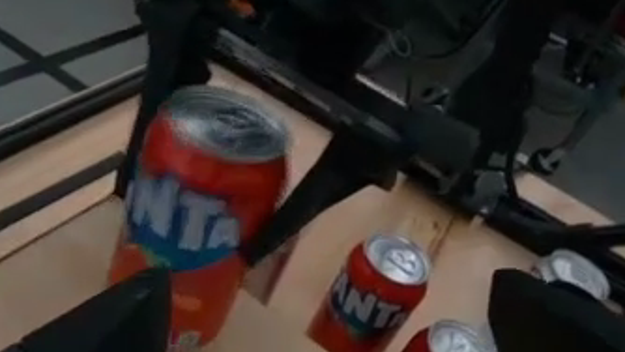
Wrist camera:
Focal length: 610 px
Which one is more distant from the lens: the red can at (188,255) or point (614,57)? My answer is point (614,57).
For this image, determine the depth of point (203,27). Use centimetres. Depth: 26.6 cm.
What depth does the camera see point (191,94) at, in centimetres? The camera is 25.8 cm from point (191,94).
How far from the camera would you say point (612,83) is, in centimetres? About 306.3 cm.
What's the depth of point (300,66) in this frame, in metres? Estimated at 0.271 m.
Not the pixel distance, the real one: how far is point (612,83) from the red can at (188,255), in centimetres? It comes to 324.2 cm.
